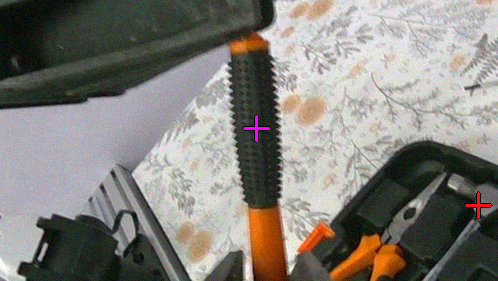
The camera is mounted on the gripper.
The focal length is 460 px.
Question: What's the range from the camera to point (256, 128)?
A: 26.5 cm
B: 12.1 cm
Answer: B: 12.1 cm

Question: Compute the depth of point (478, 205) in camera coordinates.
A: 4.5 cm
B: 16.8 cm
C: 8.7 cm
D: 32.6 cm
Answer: D: 32.6 cm

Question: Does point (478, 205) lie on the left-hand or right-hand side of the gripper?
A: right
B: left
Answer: A: right

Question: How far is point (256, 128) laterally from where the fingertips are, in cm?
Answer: Left by 0.3 cm

